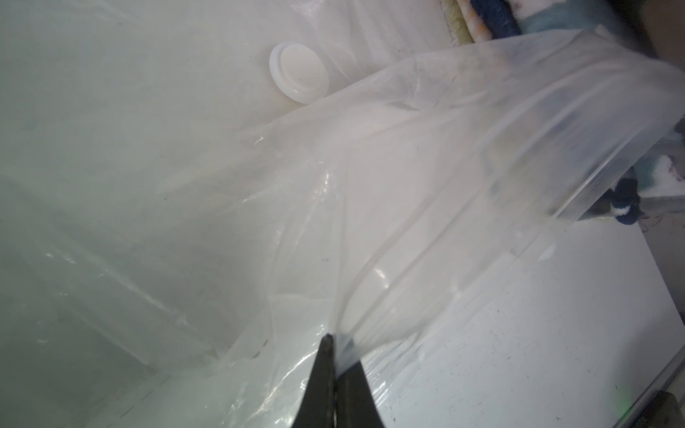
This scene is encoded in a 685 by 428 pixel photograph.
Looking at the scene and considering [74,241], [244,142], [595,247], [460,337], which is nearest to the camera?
[74,241]

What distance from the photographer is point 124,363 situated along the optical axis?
0.132 metres

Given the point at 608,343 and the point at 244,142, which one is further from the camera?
the point at 608,343

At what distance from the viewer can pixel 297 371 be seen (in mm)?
163

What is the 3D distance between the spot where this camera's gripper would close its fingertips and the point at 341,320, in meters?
0.090

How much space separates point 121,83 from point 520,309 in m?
0.404

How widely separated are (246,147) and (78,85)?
106 millimetres

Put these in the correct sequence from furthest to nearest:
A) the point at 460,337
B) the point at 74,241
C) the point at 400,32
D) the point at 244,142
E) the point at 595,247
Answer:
the point at 595,247, the point at 400,32, the point at 460,337, the point at 244,142, the point at 74,241

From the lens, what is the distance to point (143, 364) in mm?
135

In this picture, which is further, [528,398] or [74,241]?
[528,398]

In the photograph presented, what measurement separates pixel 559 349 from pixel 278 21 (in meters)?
0.438

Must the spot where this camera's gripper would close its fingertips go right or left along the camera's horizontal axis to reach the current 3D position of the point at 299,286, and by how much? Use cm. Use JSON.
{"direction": "left", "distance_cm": 3.0}

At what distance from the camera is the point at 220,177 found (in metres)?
0.172

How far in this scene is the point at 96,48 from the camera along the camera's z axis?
0.163m

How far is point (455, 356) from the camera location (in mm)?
217

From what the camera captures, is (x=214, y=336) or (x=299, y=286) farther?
(x=299, y=286)

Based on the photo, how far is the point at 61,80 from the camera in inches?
5.96

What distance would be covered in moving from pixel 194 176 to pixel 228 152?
28 mm

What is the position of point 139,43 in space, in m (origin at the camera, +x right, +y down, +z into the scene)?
(-0.145, -0.114, 0.174)

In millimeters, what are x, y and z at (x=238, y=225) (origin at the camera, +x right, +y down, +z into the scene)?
(-72, 10, 170)

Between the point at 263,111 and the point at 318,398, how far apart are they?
18.9 centimetres

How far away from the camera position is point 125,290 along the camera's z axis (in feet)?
0.457

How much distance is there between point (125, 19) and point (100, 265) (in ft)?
0.543

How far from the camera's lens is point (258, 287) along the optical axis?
16.6cm

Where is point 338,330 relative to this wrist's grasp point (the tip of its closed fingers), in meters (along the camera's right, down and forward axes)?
(-0.001, 0.033, 0.084)

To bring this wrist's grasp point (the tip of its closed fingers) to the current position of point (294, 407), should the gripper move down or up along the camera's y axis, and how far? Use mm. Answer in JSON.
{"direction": "down", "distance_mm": 71}

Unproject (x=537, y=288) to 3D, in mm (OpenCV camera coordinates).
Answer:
(232, 84, 280)
